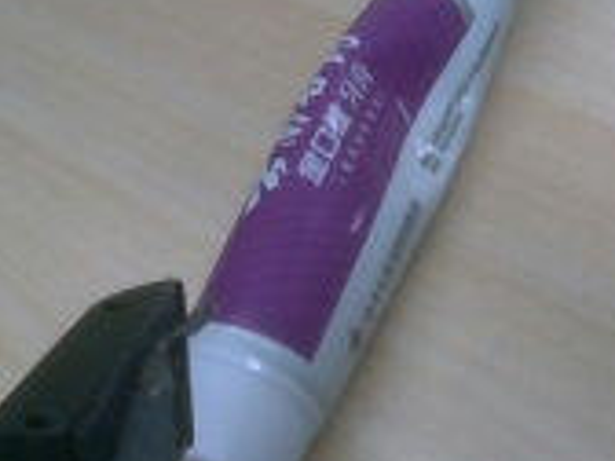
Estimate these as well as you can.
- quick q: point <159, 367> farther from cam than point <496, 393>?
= no
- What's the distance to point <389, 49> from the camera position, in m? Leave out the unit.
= 0.180
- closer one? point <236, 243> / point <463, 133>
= point <236, 243>
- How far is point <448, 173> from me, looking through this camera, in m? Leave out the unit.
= 0.178
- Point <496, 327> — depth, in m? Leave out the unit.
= 0.165
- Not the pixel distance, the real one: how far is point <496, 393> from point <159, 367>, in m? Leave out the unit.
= 0.089
